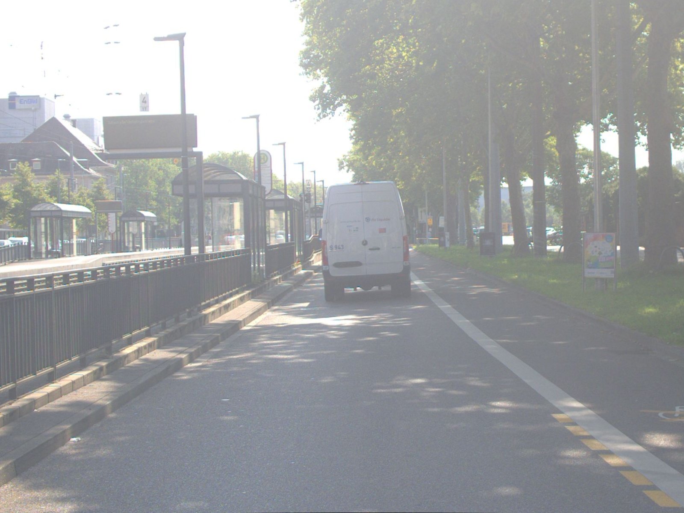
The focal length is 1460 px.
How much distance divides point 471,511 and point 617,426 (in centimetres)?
368

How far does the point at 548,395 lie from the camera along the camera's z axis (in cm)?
1354

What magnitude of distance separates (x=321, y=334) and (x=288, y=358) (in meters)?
4.72

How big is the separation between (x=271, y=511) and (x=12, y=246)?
64.0 m

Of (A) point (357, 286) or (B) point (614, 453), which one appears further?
(A) point (357, 286)

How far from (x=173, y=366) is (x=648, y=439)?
6712 millimetres

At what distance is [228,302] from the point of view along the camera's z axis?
27223 mm

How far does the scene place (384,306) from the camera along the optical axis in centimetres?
2968

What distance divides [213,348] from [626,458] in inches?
392

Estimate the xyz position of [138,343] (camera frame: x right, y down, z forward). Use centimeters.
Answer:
(-243, 103, 1750)

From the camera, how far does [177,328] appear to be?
20134 millimetres

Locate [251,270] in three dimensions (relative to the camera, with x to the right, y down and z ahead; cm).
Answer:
(-197, 31, 3195)

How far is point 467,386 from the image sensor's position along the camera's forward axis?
14455 mm

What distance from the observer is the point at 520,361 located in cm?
1688

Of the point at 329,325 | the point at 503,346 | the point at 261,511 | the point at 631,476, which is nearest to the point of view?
the point at 261,511

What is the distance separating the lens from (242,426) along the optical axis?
37.9ft

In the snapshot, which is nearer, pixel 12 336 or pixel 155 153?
pixel 12 336

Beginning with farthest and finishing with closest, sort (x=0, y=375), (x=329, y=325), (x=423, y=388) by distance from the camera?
1. (x=329, y=325)
2. (x=423, y=388)
3. (x=0, y=375)

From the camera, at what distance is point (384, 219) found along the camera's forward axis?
31823 mm

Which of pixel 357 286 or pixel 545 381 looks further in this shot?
pixel 357 286

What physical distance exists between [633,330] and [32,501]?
42.9ft

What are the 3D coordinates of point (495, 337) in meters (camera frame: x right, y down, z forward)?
(2.15, 1.13, 20.53)

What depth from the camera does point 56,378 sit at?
13251 mm
